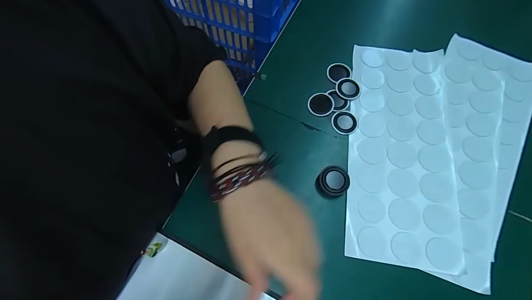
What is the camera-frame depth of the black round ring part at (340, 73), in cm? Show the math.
Opposite edges: (326, 72), (351, 72)
Real size across the view ≈ 4.0 cm
Apparent size = 351 − 326 = 25 px
Focal length ≈ 250 px
Depth = focal length × real size ÷ apparent size = 250 × 4.0 ÷ 25 = 40.0 cm
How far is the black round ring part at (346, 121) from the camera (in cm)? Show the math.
Opposite edges: (331, 123), (357, 123)
Real size across the view ≈ 3.9 cm
Apparent size = 357 − 331 = 26 px
Depth = focal length × real size ÷ apparent size = 250 × 3.9 ÷ 26 = 37.5 cm
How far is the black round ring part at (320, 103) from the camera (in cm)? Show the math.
Opposite edges: (307, 104), (334, 104)
Real size across the view ≈ 4.2 cm
Apparent size = 334 − 307 = 27 px
Depth = focal length × real size ÷ apparent size = 250 × 4.2 ÷ 27 = 38.9 cm
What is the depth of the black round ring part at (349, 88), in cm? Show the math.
Opposite edges: (335, 89), (360, 89)
Real size across the view ≈ 4.0 cm
Apparent size = 360 − 335 = 25 px
Depth = focal length × real size ÷ apparent size = 250 × 4.0 ÷ 25 = 40.0 cm
